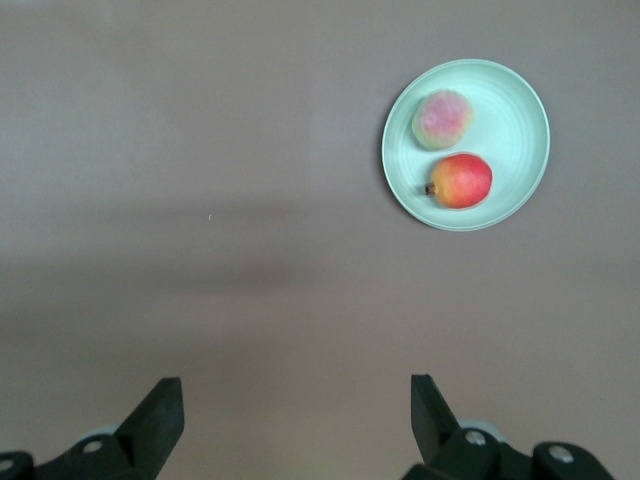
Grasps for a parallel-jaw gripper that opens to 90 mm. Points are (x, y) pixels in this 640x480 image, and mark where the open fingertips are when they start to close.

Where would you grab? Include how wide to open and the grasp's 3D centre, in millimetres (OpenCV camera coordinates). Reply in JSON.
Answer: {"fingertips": [[412, 106], [468, 134]], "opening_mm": 84, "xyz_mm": [158, -162, 516]}

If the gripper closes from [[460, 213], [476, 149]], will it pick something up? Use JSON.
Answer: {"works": true}

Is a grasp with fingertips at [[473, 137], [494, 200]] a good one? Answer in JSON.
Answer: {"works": false, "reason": "slips"}

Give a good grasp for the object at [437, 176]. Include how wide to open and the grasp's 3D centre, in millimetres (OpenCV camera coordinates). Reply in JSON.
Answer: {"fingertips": [[450, 213], [464, 147]], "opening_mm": 90, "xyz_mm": [181, -82, 520]}

